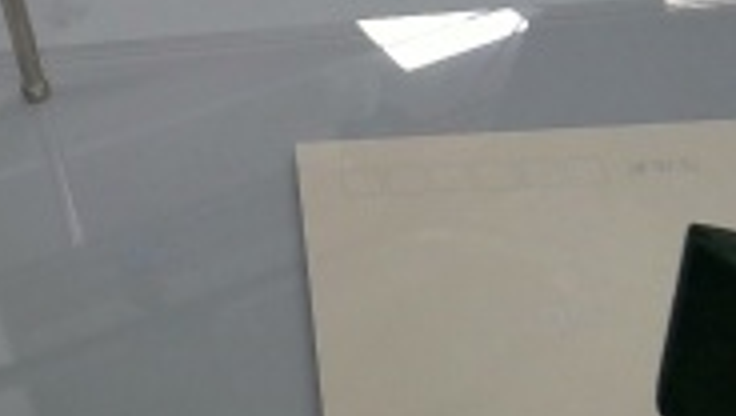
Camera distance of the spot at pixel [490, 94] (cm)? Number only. 23.7
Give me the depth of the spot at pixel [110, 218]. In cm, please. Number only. 20.1
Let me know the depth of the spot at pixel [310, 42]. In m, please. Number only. 0.250
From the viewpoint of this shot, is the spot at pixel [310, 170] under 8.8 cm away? nope
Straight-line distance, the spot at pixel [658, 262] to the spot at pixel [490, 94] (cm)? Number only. 6.2
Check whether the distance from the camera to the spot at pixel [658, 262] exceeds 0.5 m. nope
